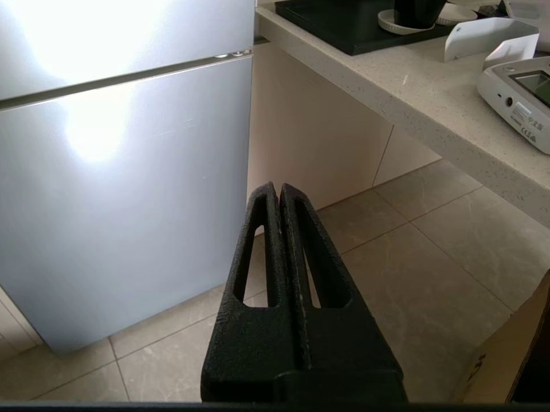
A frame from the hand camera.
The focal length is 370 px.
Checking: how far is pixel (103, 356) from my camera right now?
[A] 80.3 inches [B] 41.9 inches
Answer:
B
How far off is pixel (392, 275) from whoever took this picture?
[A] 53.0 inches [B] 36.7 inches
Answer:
A
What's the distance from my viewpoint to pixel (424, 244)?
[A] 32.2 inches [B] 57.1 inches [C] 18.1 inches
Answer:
B
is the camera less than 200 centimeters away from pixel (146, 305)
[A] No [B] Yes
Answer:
B
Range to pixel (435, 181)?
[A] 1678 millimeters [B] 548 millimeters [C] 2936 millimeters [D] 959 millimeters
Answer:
A
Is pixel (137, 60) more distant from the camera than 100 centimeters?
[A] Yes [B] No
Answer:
B
